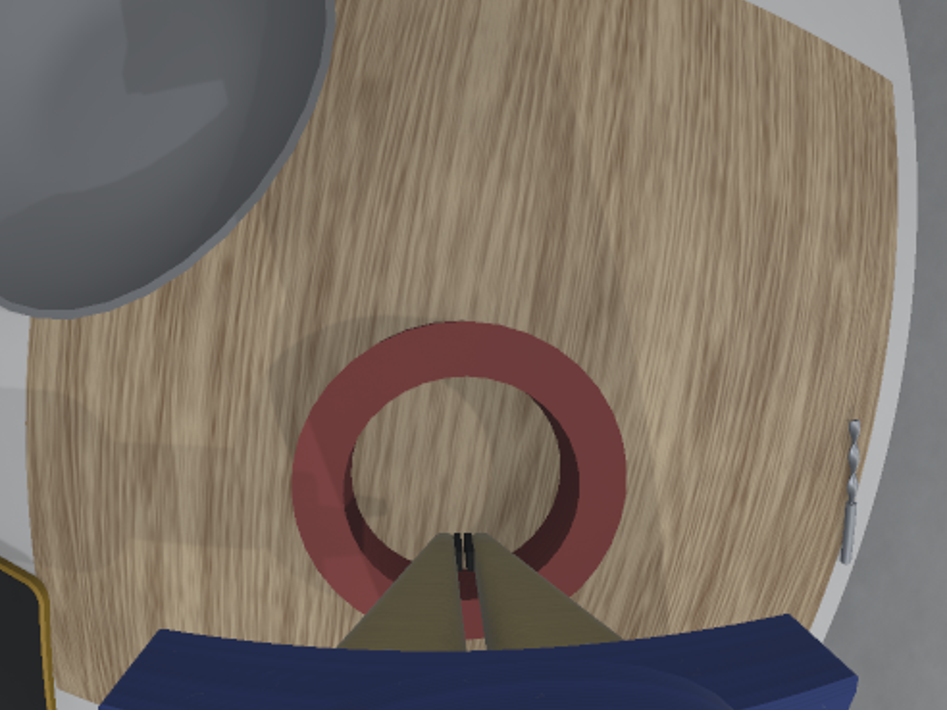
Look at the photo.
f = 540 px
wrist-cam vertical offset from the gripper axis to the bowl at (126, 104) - Up 16 centimetres
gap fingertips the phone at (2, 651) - 24 centimetres
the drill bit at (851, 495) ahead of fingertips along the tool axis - 3 centimetres
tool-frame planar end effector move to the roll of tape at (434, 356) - Left 1 centimetre, then up 6 centimetres
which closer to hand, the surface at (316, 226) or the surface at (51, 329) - The surface at (316, 226)
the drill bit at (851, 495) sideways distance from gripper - Right 19 centimetres
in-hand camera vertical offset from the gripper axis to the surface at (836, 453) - Up 1 centimetre
